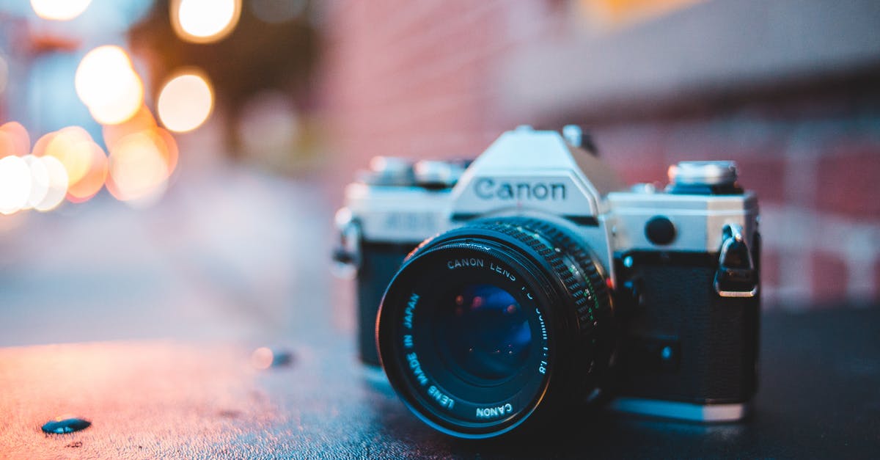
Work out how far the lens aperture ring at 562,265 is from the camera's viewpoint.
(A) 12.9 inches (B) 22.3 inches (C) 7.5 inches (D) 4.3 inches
A
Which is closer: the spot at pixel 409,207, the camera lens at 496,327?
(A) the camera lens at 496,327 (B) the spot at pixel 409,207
A
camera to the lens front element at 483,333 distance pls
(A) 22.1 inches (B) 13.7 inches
B
